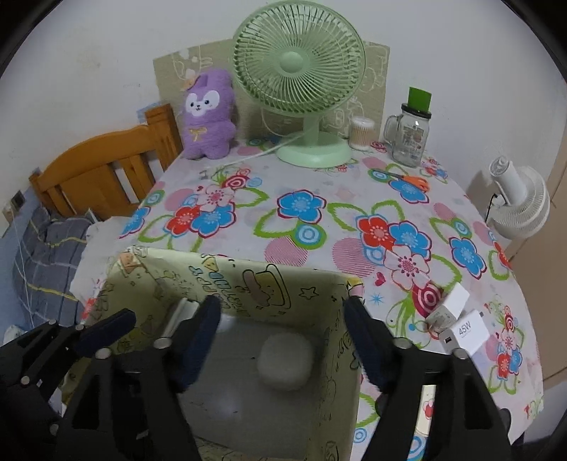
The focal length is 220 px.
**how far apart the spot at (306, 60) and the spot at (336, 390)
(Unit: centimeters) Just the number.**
38

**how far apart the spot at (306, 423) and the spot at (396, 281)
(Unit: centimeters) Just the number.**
19

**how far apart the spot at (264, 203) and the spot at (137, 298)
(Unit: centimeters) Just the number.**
24

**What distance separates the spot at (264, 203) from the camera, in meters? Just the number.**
0.35

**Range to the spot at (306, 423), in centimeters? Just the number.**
14

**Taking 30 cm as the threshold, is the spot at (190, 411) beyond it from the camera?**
nope

